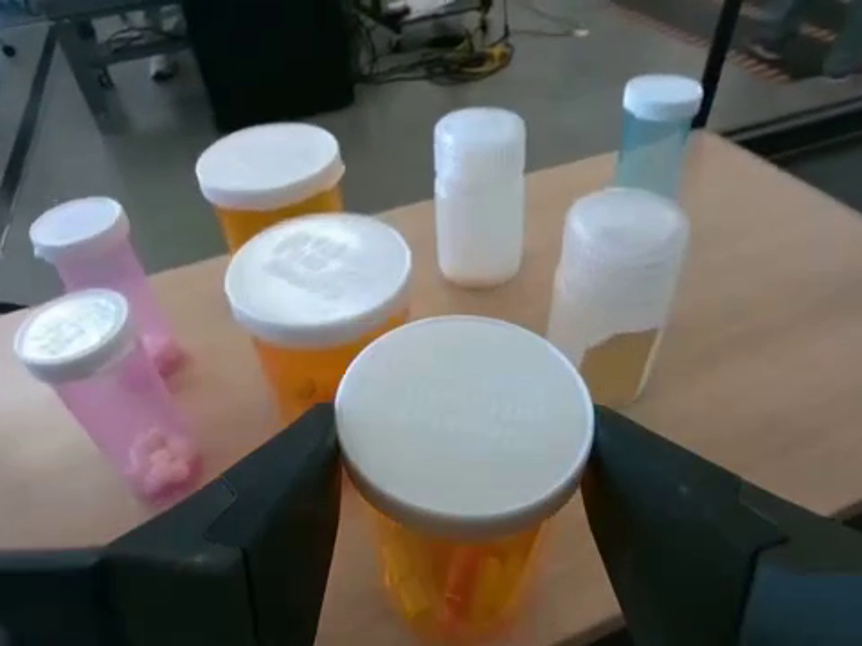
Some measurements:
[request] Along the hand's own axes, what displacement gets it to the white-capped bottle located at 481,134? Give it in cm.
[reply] Move the gripper 1.4cm right, 5.0cm up and 11.2cm forward.
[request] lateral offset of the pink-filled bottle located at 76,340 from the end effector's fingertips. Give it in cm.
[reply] About 8.6cm left.
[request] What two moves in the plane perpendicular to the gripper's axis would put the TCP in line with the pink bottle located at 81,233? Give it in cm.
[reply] To line the gripper up with the pink bottle located at 81,233 in its own frame, it should move 10.7cm left and 2.4cm up.
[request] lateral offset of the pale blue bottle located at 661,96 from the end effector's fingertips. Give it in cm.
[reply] About 8.0cm right.
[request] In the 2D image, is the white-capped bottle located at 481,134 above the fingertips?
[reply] Yes.
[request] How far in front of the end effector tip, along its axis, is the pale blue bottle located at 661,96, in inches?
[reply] Roughly 5.1in ahead of the tips.
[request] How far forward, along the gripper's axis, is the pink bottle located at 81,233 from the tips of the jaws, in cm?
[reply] Approx. 7.4cm.
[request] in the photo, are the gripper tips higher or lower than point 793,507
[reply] In the photo, the gripper tips appear higher than point 793,507.
